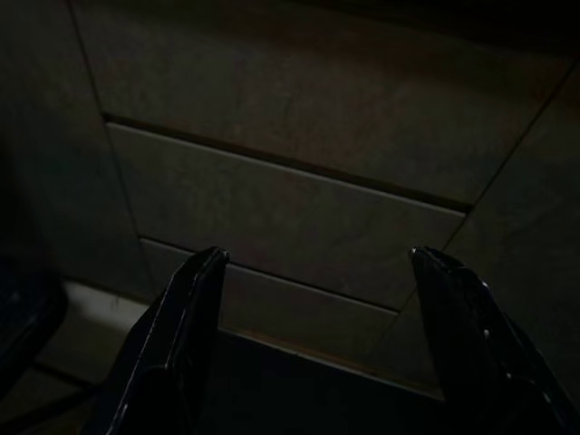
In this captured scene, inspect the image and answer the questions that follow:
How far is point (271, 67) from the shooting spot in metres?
0.38

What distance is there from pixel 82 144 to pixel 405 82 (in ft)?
1.46

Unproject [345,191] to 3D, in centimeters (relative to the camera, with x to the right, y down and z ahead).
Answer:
(6.2, -3.1, 45.2)

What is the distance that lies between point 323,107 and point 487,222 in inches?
9.14

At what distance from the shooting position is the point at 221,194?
1.689 ft

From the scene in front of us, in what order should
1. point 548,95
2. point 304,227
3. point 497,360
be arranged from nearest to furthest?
1. point 497,360
2. point 548,95
3. point 304,227

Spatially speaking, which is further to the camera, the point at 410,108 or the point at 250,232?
the point at 250,232

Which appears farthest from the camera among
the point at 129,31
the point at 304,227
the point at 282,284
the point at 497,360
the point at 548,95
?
the point at 282,284

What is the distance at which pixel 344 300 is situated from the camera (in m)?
0.60

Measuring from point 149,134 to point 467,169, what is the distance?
0.39 m

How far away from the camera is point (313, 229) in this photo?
0.51 metres

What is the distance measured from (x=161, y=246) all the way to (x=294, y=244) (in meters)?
0.25

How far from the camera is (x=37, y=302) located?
0.51m

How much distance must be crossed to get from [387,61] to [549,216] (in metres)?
0.25

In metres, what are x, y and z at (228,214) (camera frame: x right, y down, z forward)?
(-0.096, -0.004, 0.538)

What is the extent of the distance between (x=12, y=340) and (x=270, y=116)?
43.4 cm

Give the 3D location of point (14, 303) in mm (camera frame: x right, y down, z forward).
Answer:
(-382, 118, 498)

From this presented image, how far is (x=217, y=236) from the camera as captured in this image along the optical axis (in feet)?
1.90

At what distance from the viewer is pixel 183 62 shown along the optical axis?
1.319 ft

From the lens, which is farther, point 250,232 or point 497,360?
point 250,232

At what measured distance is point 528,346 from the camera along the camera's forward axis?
0.231ft

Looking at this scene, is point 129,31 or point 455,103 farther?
point 129,31

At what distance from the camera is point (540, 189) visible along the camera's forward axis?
38.5 cm
